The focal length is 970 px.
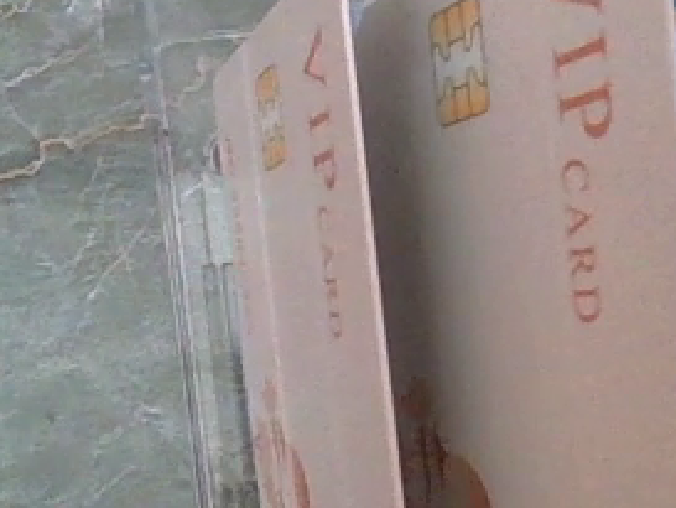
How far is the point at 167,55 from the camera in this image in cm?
14.6

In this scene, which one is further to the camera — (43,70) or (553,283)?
(43,70)

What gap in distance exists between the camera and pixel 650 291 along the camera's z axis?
0.07 meters

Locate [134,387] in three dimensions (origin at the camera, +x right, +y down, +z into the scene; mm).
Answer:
(-30, 20, 144)

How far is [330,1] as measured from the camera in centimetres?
9.3

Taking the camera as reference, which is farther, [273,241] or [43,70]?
[43,70]

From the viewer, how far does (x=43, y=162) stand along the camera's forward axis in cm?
14.6

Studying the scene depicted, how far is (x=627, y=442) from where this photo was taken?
7.2cm

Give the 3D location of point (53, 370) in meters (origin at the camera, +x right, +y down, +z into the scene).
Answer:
(-0.041, 0.017, 0.145)

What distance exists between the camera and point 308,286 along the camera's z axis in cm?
10.5

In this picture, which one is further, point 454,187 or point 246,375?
point 246,375

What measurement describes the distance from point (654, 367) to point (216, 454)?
0.287 ft

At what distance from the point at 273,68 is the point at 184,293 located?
1.75 inches

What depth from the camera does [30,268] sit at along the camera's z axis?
14.5 centimetres

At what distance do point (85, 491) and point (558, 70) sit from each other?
0.327 ft

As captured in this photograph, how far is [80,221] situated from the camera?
0.14 m

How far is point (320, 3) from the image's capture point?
9.5 centimetres

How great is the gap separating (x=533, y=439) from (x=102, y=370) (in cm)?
8.0

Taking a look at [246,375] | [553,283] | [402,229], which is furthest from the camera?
[246,375]

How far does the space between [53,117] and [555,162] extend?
91 millimetres

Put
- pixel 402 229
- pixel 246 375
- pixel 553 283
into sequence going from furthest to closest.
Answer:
pixel 246 375 → pixel 402 229 → pixel 553 283

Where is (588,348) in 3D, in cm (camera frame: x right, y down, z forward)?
(2.0, 0.7, 7.5)

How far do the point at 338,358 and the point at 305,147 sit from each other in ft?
0.07
